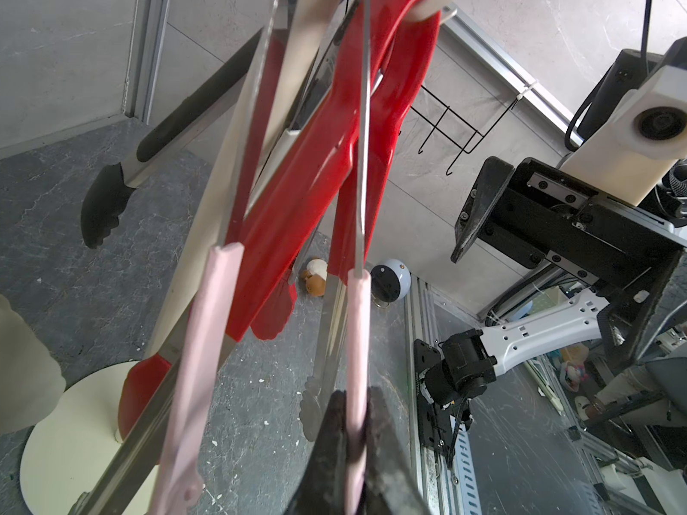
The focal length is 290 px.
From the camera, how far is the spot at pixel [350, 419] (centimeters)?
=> 8.0 cm.
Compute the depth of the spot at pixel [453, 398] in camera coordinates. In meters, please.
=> 0.513 m.
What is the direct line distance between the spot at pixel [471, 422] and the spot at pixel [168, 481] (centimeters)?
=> 61.1 cm.
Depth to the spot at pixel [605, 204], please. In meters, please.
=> 0.174 m.
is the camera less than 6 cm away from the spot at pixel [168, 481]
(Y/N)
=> N.
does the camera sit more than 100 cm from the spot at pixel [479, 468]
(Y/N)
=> N.
